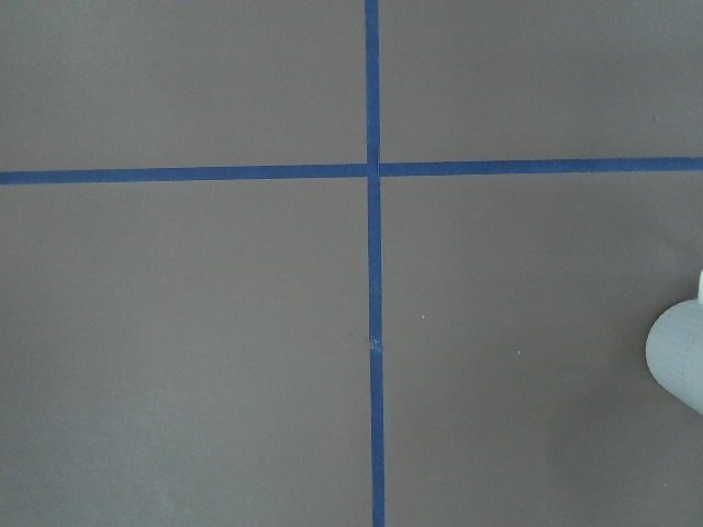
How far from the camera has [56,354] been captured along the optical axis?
413 mm

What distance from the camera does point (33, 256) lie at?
40.5 centimetres

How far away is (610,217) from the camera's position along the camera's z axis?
1.248 ft

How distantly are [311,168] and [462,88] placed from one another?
12.6cm

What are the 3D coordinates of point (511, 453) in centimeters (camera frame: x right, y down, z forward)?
(12.6, 14.8, 40.4)

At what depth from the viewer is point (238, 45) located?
38.1cm

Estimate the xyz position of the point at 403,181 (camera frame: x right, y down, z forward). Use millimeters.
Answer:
(39, -64, 385)

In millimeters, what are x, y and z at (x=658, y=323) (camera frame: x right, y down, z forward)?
(228, 42, 379)

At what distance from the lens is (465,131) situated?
0.379 m

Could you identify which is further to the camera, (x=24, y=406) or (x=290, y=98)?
(x=24, y=406)

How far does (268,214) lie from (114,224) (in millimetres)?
122

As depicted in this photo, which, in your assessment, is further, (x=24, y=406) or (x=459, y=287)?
(x=24, y=406)

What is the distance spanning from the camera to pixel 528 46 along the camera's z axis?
14.59 inches

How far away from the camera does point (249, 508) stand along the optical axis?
1.375 ft

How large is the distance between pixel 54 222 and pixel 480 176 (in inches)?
13.09

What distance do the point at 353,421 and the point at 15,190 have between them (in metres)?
0.322

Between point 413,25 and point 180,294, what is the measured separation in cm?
26.9

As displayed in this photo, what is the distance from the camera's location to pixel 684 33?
36.4 centimetres

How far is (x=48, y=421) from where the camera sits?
1.376 ft

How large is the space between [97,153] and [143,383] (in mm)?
185

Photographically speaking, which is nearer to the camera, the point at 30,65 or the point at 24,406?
the point at 30,65
